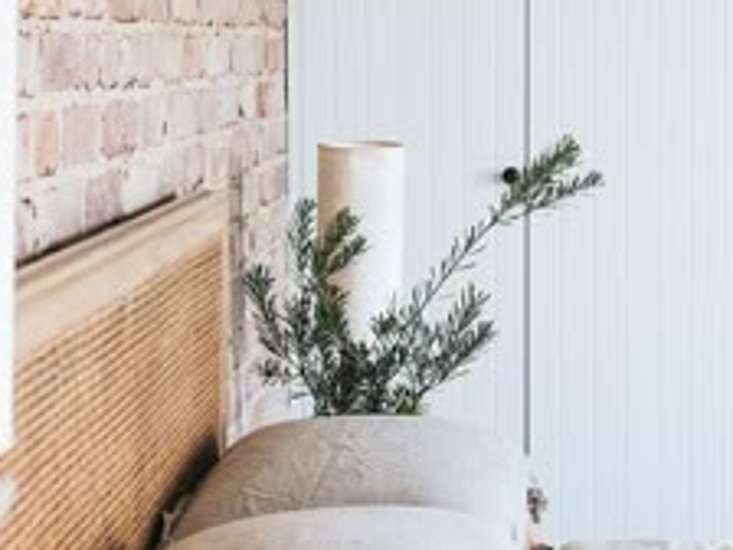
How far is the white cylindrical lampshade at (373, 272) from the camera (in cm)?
316.8
